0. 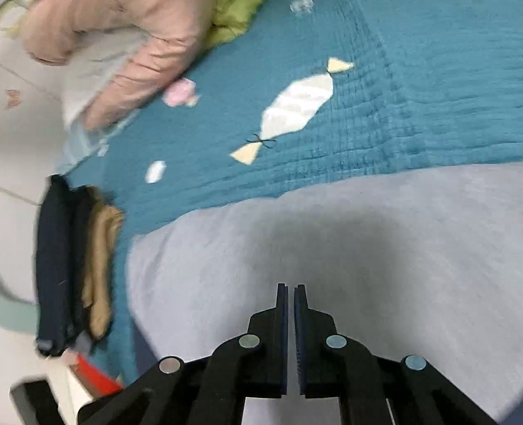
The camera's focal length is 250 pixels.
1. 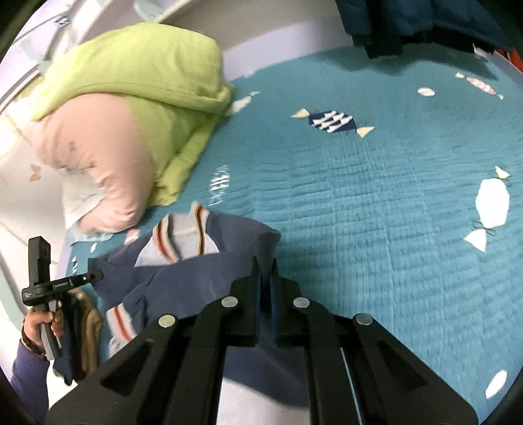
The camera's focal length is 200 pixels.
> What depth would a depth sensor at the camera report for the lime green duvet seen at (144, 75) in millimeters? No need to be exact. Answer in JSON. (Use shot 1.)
{"estimate_mm": 286}
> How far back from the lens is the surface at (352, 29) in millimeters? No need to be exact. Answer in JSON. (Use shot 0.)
{"estimate_mm": 246}
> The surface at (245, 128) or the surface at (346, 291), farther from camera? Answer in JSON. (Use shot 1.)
{"estimate": "surface at (245, 128)"}
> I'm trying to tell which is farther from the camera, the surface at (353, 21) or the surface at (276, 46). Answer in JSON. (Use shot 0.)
{"estimate": "surface at (276, 46)"}
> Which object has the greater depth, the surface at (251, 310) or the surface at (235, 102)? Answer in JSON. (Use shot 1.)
{"estimate": "surface at (235, 102)"}
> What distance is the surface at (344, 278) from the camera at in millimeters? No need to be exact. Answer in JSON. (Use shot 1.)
{"estimate_mm": 206}
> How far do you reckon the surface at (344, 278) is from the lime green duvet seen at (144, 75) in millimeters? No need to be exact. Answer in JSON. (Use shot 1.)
{"estimate_mm": 497}
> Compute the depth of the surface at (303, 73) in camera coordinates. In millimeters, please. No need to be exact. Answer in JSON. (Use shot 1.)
{"estimate_mm": 472}
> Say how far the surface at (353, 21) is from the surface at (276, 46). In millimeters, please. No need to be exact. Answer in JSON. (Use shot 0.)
{"estimate_mm": 118}
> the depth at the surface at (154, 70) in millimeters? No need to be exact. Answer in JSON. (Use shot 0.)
{"estimate_mm": 380}
